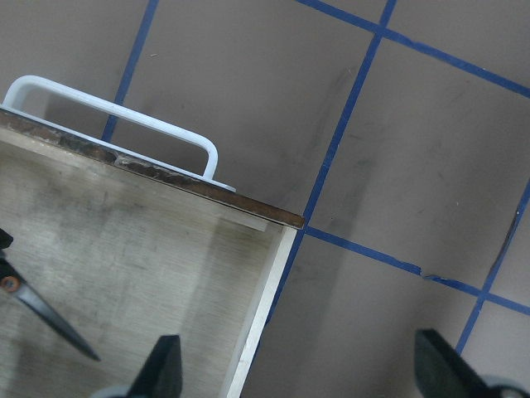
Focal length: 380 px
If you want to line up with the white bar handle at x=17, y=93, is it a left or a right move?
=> Left.
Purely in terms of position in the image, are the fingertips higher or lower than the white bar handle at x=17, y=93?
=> Lower.
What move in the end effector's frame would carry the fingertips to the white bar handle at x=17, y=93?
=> Left 0.200 m / up 0.124 m / forward 0.138 m.
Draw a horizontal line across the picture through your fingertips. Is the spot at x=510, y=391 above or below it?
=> Below.
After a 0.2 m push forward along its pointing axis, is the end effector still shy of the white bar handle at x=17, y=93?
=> No.
